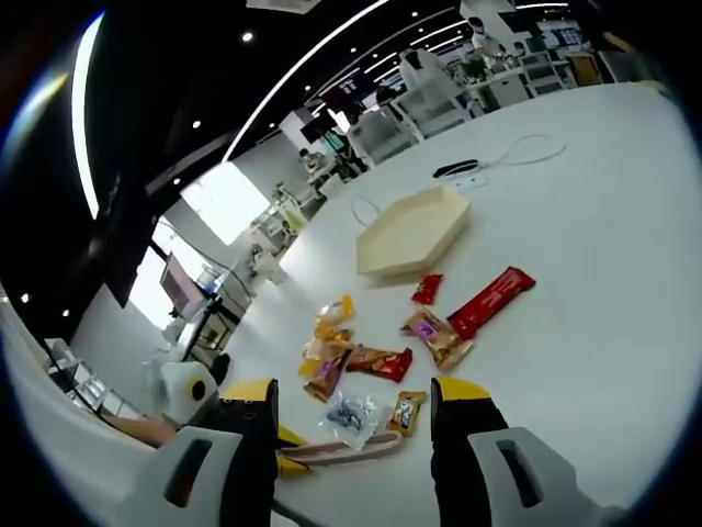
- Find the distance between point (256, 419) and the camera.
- 5.9 centimeters
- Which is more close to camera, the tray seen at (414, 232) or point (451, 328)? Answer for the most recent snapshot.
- point (451, 328)
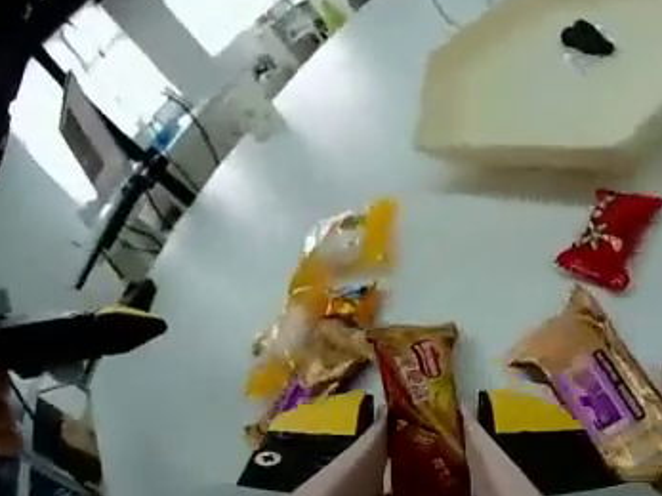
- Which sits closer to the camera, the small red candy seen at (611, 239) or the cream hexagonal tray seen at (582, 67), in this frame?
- the small red candy
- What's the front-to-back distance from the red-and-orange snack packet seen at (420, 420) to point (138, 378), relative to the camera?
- 27.2 centimeters
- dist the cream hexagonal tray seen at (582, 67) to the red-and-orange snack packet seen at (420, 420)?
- 20.8 centimeters
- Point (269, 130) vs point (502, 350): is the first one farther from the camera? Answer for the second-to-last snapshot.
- yes
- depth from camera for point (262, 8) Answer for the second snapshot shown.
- 445.8 centimeters
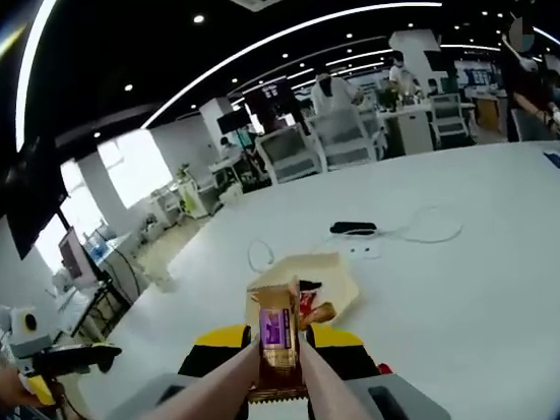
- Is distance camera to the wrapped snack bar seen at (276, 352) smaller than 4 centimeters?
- no
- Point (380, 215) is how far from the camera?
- 50.5 centimeters
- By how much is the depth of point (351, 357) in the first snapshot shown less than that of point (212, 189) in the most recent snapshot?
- 341.2 centimeters
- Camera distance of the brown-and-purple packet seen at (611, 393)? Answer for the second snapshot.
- 8.8 centimeters
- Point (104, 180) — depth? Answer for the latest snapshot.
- 355.3 centimeters
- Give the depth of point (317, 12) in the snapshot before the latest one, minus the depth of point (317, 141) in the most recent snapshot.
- 175.8 centimeters
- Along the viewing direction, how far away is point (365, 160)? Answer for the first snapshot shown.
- 190.1 centimeters
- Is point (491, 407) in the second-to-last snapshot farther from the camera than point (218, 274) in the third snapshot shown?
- no
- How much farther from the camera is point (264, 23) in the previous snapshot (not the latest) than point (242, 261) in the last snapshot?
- 352.4 centimeters
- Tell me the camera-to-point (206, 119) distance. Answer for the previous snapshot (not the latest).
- 205.7 centimeters
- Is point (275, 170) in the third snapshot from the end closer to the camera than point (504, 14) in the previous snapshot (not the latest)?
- no
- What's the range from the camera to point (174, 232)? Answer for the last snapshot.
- 386.8 centimeters
